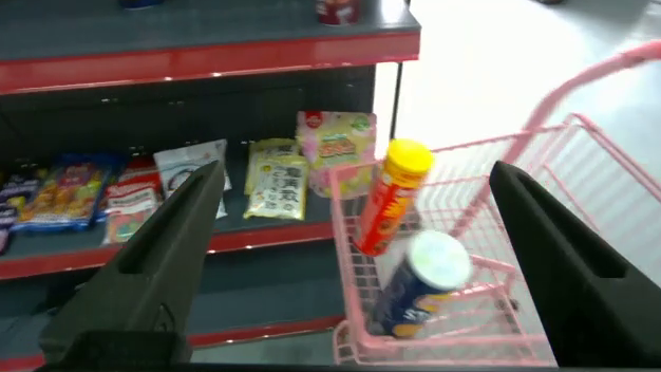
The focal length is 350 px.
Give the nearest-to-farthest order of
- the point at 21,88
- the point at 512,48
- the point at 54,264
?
the point at 21,88
the point at 54,264
the point at 512,48

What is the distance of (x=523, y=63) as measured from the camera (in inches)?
95.14

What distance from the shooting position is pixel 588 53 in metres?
2.550

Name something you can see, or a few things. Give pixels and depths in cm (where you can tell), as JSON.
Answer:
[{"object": "cart", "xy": [541, 153]}, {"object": "blue can", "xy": [420, 285], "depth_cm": 33.4}, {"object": "red can", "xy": [391, 198], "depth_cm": 48.9}]

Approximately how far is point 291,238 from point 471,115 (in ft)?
5.440

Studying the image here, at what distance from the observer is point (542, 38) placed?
8.892 feet

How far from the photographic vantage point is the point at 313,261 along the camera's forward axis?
3.676ft

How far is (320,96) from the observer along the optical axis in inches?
34.45

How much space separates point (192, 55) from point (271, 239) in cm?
42.9

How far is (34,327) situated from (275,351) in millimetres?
717

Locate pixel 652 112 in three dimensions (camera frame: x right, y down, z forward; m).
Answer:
(1.891, -0.435, 2.057)

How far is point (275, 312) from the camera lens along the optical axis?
3.363ft

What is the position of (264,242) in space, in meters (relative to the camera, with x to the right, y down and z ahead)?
(-0.149, 0.127, 0.761)

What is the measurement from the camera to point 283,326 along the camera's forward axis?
1.011 m

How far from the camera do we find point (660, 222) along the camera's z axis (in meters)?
1.437

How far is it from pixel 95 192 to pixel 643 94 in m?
2.915

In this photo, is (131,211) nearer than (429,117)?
Yes
